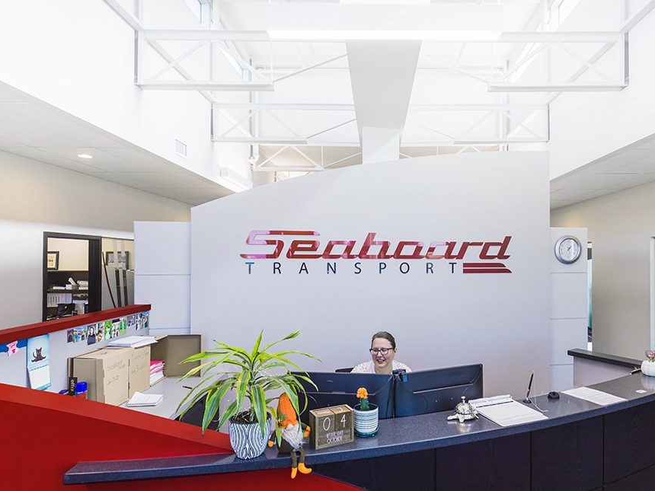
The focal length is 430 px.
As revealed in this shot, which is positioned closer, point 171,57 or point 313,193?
point 313,193

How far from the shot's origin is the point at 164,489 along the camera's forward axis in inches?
73.0

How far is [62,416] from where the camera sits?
185 centimetres

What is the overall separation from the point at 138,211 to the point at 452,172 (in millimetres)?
5534

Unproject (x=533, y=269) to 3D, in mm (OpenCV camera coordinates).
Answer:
(2066, 243, 4069)

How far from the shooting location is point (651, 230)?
18.1ft

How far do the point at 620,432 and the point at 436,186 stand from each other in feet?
8.24

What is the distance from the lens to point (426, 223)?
4120 mm

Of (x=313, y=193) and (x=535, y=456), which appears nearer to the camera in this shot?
(x=535, y=456)

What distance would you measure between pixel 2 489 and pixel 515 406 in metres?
2.39

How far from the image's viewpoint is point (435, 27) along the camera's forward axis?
212 cm

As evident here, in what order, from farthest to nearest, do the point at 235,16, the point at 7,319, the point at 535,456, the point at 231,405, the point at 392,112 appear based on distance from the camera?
the point at 235,16 > the point at 7,319 > the point at 392,112 > the point at 535,456 > the point at 231,405

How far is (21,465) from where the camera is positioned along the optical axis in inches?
73.2

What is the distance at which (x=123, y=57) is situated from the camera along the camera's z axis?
4510 millimetres

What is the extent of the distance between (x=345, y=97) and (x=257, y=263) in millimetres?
5018

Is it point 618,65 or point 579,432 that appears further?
point 618,65

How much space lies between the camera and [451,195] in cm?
409

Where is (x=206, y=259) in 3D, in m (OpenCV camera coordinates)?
(-1.16, 0.13, 4.30)

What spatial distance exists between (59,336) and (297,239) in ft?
6.60

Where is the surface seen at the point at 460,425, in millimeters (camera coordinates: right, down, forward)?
(656, 884, 2030)

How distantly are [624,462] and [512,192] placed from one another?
97.5 inches

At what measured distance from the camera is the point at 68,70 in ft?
12.0

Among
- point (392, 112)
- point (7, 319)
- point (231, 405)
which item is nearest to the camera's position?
point (231, 405)
